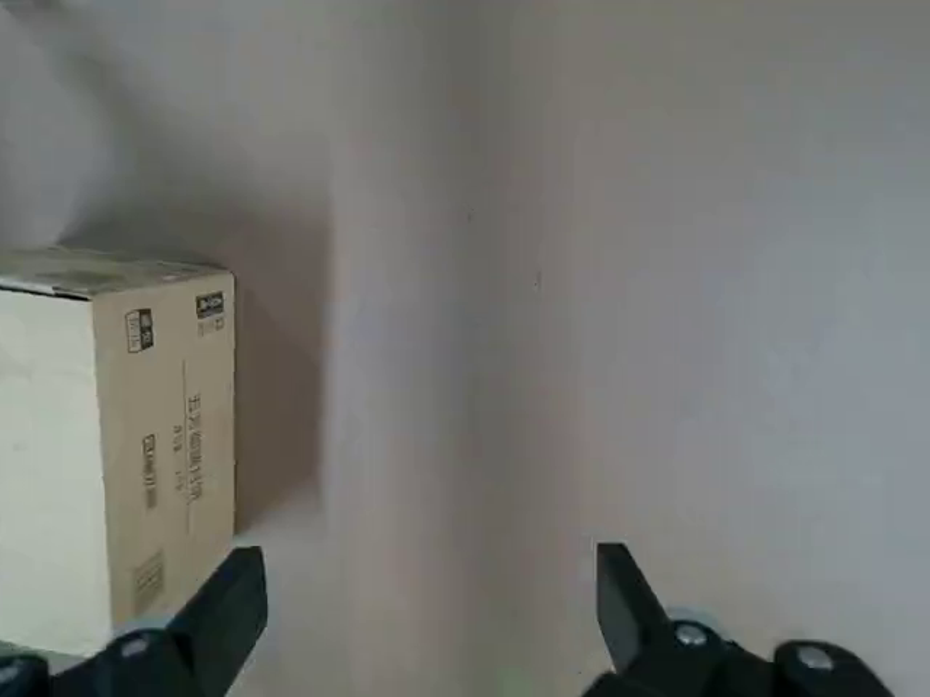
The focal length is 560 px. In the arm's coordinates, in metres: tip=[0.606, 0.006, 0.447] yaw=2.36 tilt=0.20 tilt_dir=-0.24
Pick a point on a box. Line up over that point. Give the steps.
Box: at (118, 452)
Where the gripper would land: (534, 312)
Gap right in the picture ≈ -0.339 m
Gap up in the picture ≈ -0.098 m
Picture right, in the arm's axes = (cos(yaw), sin(yaw)) = (cos(2.36), sin(2.36)) = (-0.710, 0.704)
Picture up, in the arm's axes = (-sin(yaw), cos(yaw)) = (-0.704, -0.710)
Move = gap right * picture right + gap up * picture up = -0.339 * (-0.710, 0.704) + (-0.098) * (-0.704, -0.710) = (0.310, -0.169) m
New position = tip + move = (0.606, 0.006) + (0.310, -0.169) = (0.916, -0.163) m
Length of the move = sqrt(0.310^2 + (-0.169)^2) = 0.353 m
Lined up before the move (within 0.02 m)? 0.353 >= 0.02, so no
